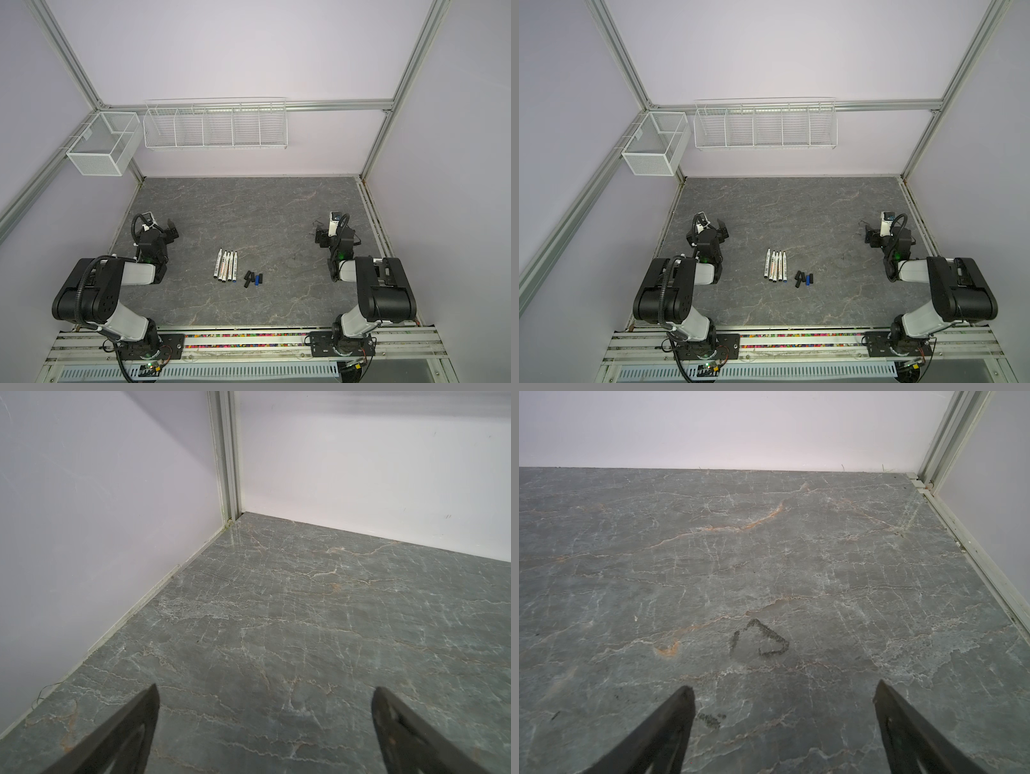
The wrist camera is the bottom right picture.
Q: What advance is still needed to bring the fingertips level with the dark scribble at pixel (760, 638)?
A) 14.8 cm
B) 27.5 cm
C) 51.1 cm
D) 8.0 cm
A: D
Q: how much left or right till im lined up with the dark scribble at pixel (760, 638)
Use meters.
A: Left by 0.020 m
